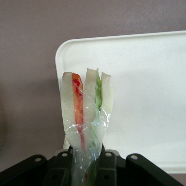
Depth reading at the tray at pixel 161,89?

Estimated at 257mm.

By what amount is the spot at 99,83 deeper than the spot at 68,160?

Around 61mm deeper.

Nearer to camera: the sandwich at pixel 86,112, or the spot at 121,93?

It's the sandwich at pixel 86,112.

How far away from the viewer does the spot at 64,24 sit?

250mm, roughly.

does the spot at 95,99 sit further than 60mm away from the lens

Yes

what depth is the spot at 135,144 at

Around 290mm.

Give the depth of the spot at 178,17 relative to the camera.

Around 227mm.

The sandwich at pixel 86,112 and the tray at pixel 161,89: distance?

That's roughly 170mm.

